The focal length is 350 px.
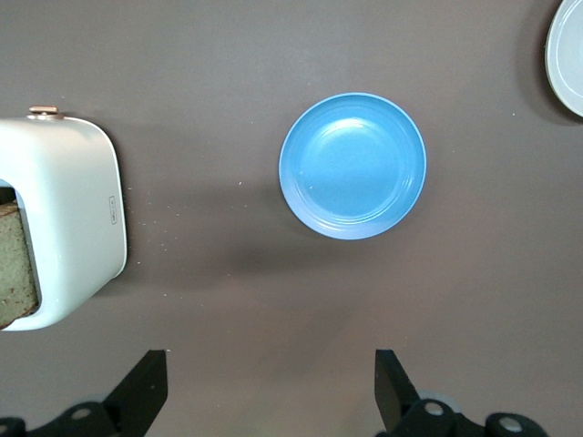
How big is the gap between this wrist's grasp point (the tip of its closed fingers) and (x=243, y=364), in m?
0.462

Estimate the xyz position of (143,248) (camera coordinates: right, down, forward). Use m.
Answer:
(-0.225, 0.038, 0.524)

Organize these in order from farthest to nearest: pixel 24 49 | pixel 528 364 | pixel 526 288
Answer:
1. pixel 528 364
2. pixel 526 288
3. pixel 24 49

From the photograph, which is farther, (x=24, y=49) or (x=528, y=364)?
(x=528, y=364)

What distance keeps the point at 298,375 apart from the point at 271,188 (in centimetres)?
32.2

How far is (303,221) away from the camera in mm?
495

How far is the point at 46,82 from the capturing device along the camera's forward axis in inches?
18.02

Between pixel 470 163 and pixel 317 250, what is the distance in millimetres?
253

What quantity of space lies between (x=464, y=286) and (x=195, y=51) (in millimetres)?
520

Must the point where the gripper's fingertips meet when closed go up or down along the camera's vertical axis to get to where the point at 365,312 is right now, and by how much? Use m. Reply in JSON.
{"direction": "down", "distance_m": 0.082}

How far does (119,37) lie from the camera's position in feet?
1.461

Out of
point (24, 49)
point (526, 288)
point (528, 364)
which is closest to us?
point (24, 49)

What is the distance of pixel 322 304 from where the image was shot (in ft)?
1.828

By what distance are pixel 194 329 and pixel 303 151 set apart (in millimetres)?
330

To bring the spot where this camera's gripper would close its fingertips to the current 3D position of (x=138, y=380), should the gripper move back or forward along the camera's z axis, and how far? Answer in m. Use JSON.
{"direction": "back", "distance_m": 0.041}

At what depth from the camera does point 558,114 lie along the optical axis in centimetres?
48.4

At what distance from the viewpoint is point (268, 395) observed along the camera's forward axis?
0.604 metres

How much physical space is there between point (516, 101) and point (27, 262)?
62.6cm

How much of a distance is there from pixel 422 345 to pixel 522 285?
0.185m

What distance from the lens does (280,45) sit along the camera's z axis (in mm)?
453

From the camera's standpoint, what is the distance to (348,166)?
0.491 metres

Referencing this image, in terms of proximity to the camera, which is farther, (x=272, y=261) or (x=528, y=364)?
(x=528, y=364)

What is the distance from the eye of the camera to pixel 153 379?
0.136 metres

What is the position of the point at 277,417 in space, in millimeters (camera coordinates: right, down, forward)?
(-30, 344, 618)

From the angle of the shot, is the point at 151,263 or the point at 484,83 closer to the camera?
the point at 484,83

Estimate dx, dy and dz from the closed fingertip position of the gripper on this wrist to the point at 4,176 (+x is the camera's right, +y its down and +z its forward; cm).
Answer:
(-26.3, -10.6, 16.5)

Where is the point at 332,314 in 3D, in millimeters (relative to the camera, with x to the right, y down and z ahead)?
(60, 147, 563)
